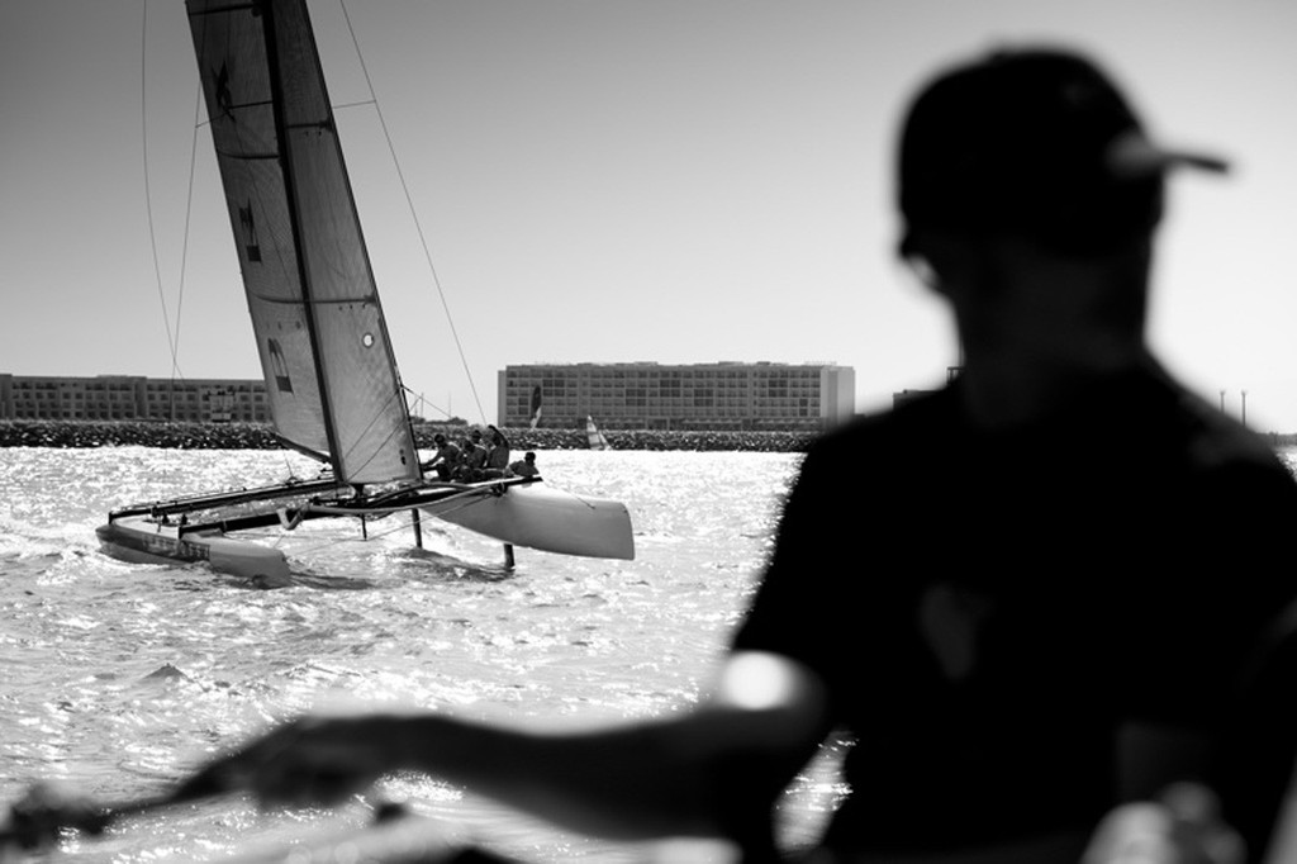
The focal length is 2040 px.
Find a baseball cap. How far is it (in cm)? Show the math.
Location: (1034, 156)
Edge pixels: (902, 138), (1226, 169)
Apparent span = √((1226 − 902)² + (169 − 138)²) = 325 px
Actual span ≈ 26.0 cm
Distance = focal length × actual span ÷ apparent span = 2040 × 26.0 ÷ 325 = 163.2 cm
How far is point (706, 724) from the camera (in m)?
1.635
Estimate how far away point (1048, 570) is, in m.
1.632
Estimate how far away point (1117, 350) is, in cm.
163.2
